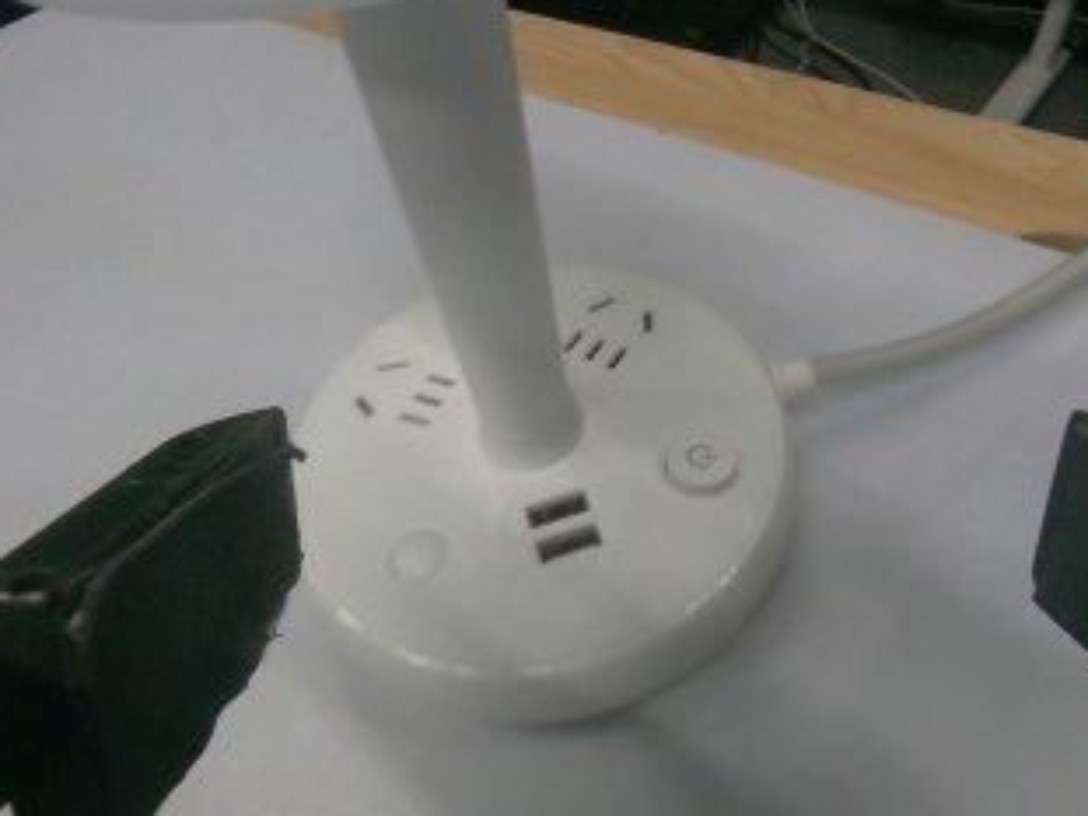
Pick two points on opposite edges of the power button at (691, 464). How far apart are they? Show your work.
Actual size ≈ 1.5 cm
Opposite edges: (666, 464), (736, 464)
Size in pixels = 736 − 666 = 70 px
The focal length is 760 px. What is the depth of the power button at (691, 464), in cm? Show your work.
Distance from the camera = focal length × actual size / size in pixels = 760 × 1.5 / 70 = 16.3 cm
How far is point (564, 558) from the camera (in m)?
0.154
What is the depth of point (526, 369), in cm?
14.8
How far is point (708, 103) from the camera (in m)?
0.353
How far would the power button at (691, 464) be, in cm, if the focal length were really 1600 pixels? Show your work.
Distance from the camera = focal length × actual size / size in pixels = 1600 × 1.5 / 70 = 34.3 cm
